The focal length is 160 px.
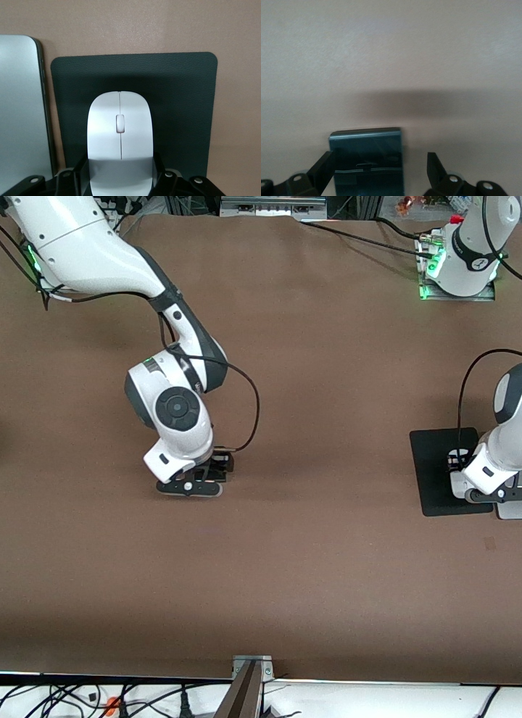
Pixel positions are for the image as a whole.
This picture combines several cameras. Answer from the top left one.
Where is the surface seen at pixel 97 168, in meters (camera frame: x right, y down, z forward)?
(-0.030, 0.059, 0.134)

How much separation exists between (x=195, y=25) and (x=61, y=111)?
157 mm

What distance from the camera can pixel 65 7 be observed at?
14.2 centimetres

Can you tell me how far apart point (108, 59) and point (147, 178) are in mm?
114

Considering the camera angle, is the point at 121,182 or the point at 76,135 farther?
the point at 76,135

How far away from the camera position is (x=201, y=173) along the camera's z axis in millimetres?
183

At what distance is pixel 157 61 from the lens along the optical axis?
0.153m

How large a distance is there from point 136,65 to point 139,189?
11.3cm

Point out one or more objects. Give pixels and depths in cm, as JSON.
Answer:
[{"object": "white mouse", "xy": [120, 130], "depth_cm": 13.4}]

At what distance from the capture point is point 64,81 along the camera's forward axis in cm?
15.7

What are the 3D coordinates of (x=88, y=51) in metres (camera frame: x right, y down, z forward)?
(-0.042, -0.047, 0.151)

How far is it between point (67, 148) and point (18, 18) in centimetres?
13.7

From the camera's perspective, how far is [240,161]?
18.0cm

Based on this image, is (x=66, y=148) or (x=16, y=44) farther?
(x=66, y=148)

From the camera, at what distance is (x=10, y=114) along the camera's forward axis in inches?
6.13

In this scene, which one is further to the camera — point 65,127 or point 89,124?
point 65,127

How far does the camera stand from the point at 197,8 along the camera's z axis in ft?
0.468

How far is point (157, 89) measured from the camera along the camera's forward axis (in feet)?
0.522
